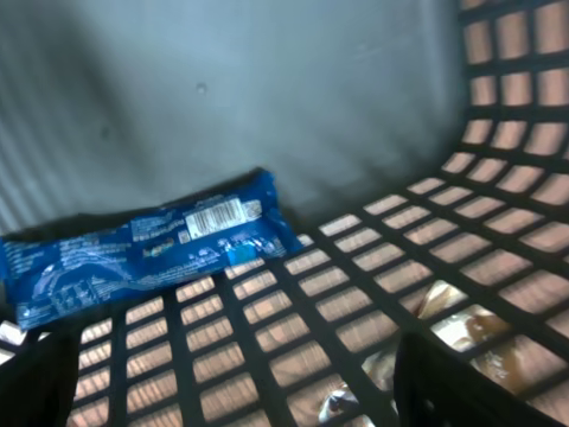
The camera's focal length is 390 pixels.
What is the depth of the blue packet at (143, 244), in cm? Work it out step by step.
Actual size: about 17.9 cm
Edges: (4, 285), (278, 206)
Apparent size = sqrt((278 - 4)^2 + (285 - 206)^2) = 285 px
Depth = focal length * actual size / apparent size = 390 * 17.9 / 285 = 24.5 cm
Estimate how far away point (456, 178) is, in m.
0.267
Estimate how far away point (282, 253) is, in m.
0.255
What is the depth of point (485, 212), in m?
0.225
